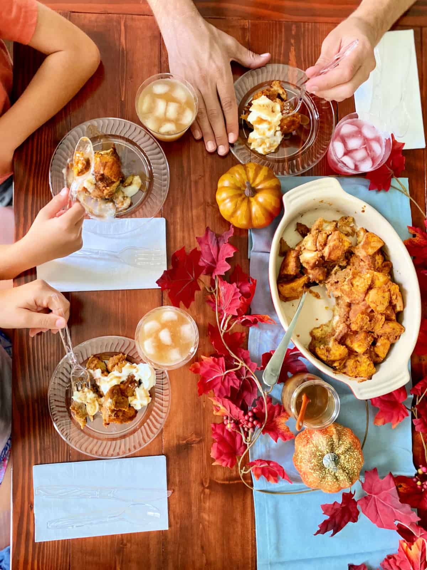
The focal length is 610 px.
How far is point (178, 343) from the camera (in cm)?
86.3
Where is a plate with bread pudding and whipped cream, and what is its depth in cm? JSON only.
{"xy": [280, 121], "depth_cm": 89.8}
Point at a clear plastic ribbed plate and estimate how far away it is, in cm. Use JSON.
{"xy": [95, 429], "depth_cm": 87.3}
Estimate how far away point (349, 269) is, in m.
0.886
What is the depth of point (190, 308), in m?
0.895
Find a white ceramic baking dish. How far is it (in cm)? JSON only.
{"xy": [320, 307], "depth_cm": 90.6}
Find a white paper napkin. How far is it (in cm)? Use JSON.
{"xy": [101, 511], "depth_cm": 86.2}
